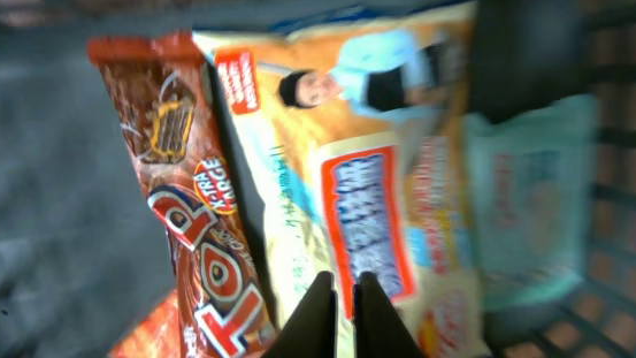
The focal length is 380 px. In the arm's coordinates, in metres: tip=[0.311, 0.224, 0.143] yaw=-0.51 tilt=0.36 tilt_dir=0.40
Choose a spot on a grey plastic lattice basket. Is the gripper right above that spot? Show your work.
Grey plastic lattice basket: at (71, 273)
Where the gripper would land: (299, 199)
Error right in the picture: about -0.120 m
Error up in the picture: about -0.049 m
Picture right, in the arm's axes = (cos(yaw), sin(yaw)) = (cos(-0.51), sin(-0.51)) = (0.873, -0.488)
Picture up, in the arm's axes = (-sin(yaw), cos(yaw)) = (0.488, 0.873)
Move = error right * picture right + error up * picture up = -0.120 * (0.873, -0.488) + (-0.049) * (0.488, 0.873) = (-0.129, 0.016) m
New position = tip + move = (0.311, 0.224) + (-0.129, 0.016) = (0.182, 0.240) m
Length of the move = sqrt((-0.129)^2 + 0.016^2) = 0.130 m
Lined up (within 0.02 m)? 0.130 >= 0.02, so no
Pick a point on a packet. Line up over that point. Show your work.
Packet: at (531, 152)
Where the gripper would land: (299, 199)
Error right in the picture: about 0.134 m
Error up in the picture: about 0.018 m
Picture right, in the arm's axes = (cos(yaw), sin(yaw)) = (cos(-0.51), sin(-0.51)) = (0.873, -0.488)
Picture up, in the arm's axes = (-sin(yaw), cos(yaw)) = (0.488, 0.873)
Move = error right * picture right + error up * picture up = 0.134 * (0.873, -0.488) + 0.018 * (0.488, 0.873) = (0.126, -0.050) m
New position = tip + move = (0.311, 0.224) + (0.126, -0.050) = (0.437, 0.174) m
Length of the move = sqrt(0.126^2 + (-0.050)^2) = 0.136 m
Lined up before moving (within 0.02 m)? 0.136 >= 0.02, so no
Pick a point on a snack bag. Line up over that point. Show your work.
Snack bag: at (151, 69)
Where the gripper would land: (299, 199)
Error right in the picture: about -0.067 m
Error up in the picture: about 0.060 m
Picture right, in the arm's axes = (cos(yaw), sin(yaw)) = (cos(-0.51), sin(-0.51)) = (0.873, -0.488)
Picture up, in the arm's axes = (-sin(yaw), cos(yaw)) = (0.488, 0.873)
Move = error right * picture right + error up * picture up = -0.067 * (0.873, -0.488) + 0.060 * (0.488, 0.873) = (-0.029, 0.085) m
New position = tip + move = (0.311, 0.224) + (-0.029, 0.085) = (0.282, 0.309) m
Length of the move = sqrt((-0.029)^2 + 0.085^2) = 0.090 m
Lined up before moving (within 0.02 m)? 0.090 >= 0.02, so no
